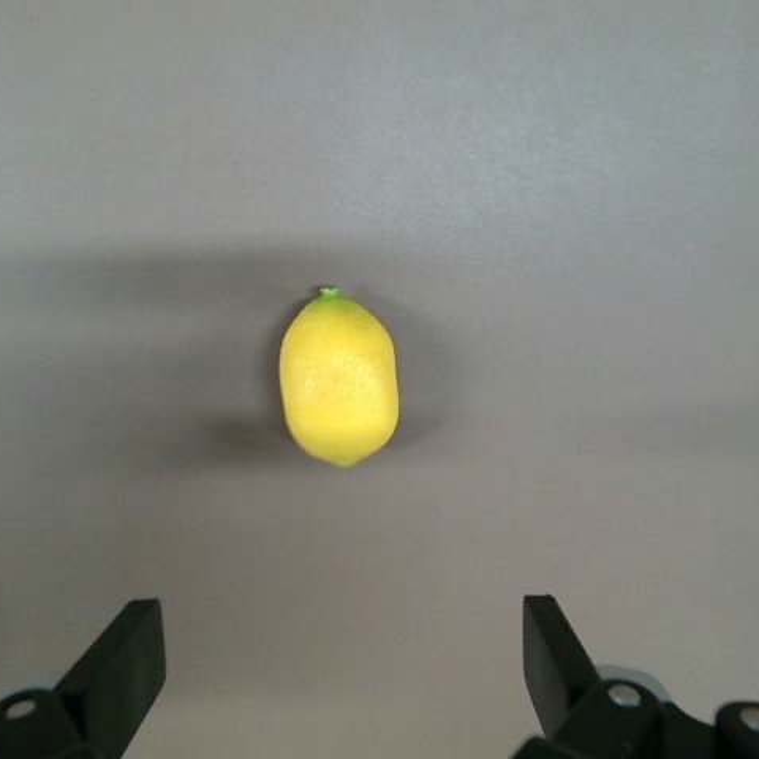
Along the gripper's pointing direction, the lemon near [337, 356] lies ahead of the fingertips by 14 cm.
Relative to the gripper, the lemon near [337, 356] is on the left.
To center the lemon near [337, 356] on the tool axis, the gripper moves 1 cm to the left and 6 cm up.
